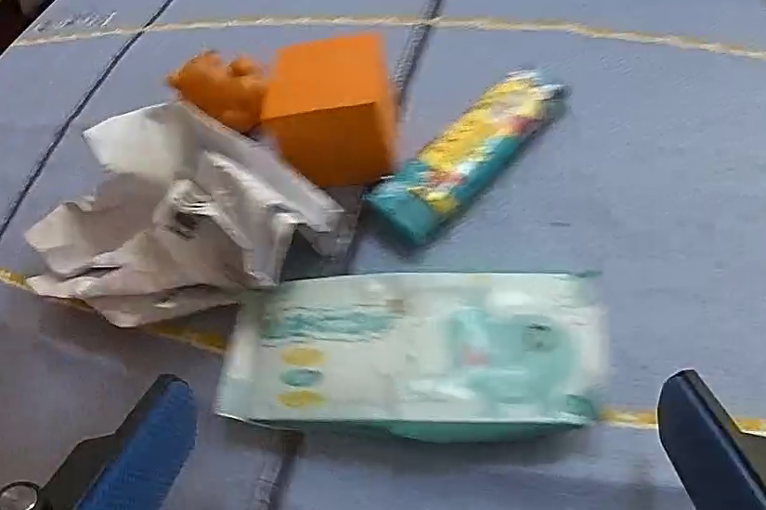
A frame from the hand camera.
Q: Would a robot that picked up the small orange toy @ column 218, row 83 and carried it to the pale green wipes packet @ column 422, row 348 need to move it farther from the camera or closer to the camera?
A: closer
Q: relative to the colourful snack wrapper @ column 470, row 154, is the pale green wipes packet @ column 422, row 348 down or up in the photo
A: down
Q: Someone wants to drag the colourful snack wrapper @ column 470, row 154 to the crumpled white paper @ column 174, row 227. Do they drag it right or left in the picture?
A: left
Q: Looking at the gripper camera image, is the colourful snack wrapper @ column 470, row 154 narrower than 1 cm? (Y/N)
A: N
